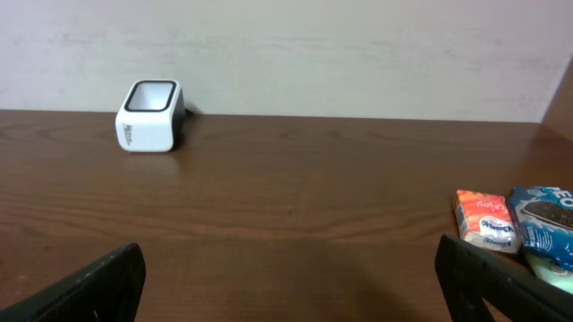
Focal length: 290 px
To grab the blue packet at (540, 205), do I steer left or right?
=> right
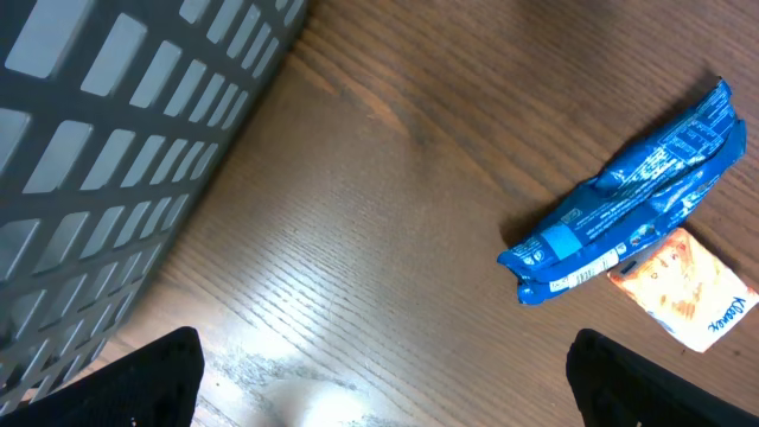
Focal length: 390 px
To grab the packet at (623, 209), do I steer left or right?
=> right
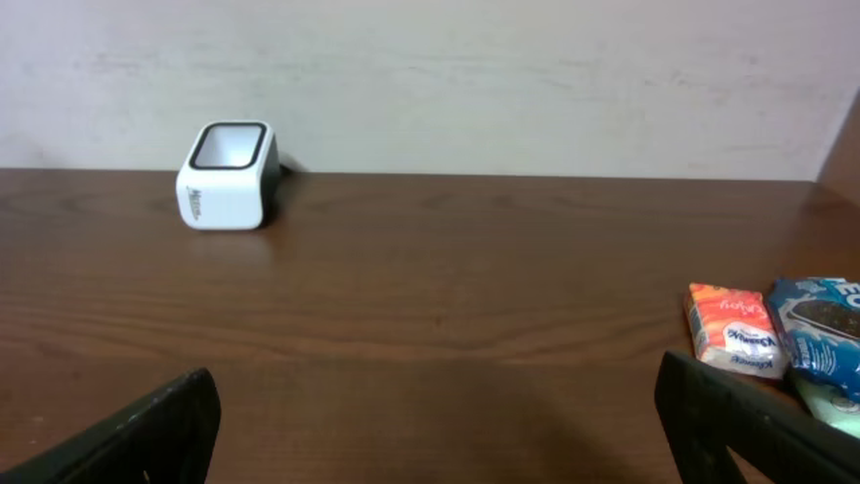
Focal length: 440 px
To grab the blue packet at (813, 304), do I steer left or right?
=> right
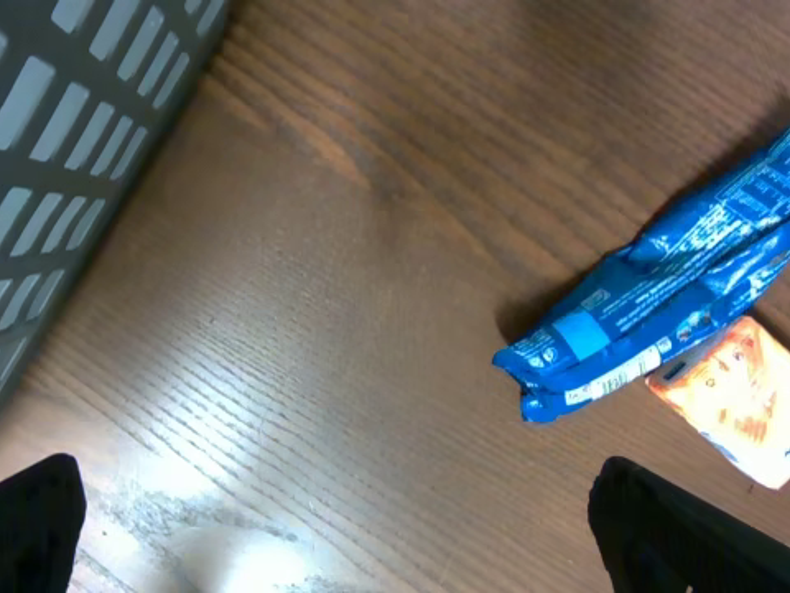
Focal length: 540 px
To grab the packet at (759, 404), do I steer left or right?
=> right
